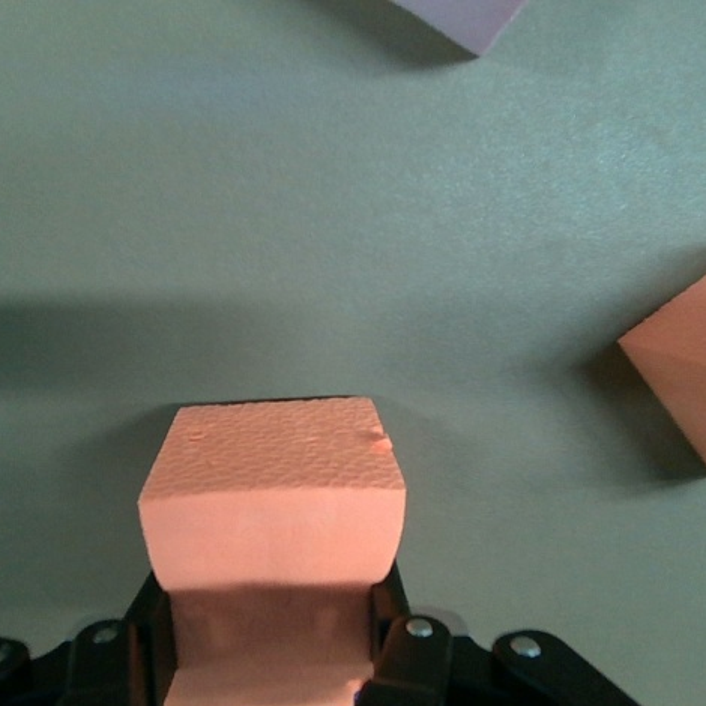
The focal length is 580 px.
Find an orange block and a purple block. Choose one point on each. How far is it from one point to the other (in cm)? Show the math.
Orange block: at (274, 502), depth ~ 12.4 cm
Purple block: at (470, 23), depth ~ 15.8 cm
Gap in the image plane ~ 13.3 cm
Depth gap = 15.8 - 12.4 = 3.4 cm
Total distance = sqrt(gap in the image plane**2 + depth gap**2) = sqrt(13.3**2 + 3.4**2) = 13.7 cm
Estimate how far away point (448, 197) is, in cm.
18.2
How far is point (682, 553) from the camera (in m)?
0.204
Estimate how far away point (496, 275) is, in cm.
18.7
